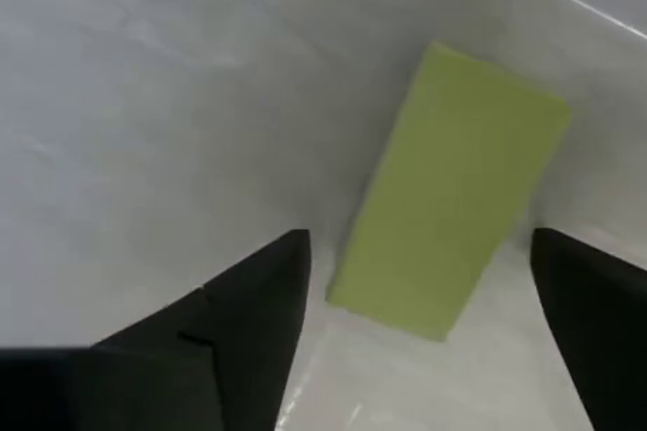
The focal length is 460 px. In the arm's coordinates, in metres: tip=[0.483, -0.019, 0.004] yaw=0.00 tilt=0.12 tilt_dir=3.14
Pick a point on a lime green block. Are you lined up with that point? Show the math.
Lime green block: at (448, 191)
Where the gripper would land: (433, 256)
Error right in the image ≈ 0.003 m
Error up in the image ≈ 0.017 m
Image right, in the arm's axes = (cos(yaw), sin(yaw)) = (cos(0.00), sin(0.00)) = (1.000, 0.000)
Image up, in the arm's axes = (-sin(yaw), cos(yaw)) = (0.000, 1.000)
Move = error right · image right + error up · image up = 0.003 · (1.000, 0.000) + 0.017 · (0.000, 1.000) = (0.003, 0.017) m
Target = tip + move = (0.483, -0.019) + (0.003, 0.017) = (0.486, -0.002) m
Length of the move = √(0.003² + 0.017²) = 0.017 m
Lined up (within 0.02 m)? 0.017 < 0.02, so yes
